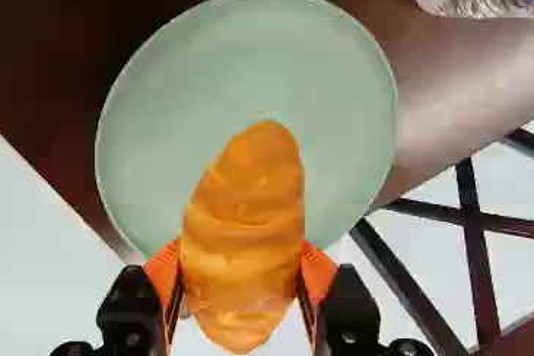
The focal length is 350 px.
The width across the croissant works out to 57 mm.
From the viewpoint of this photo, the green plate is 261 mm away.
From the lens, the croissant is about 149 mm away.
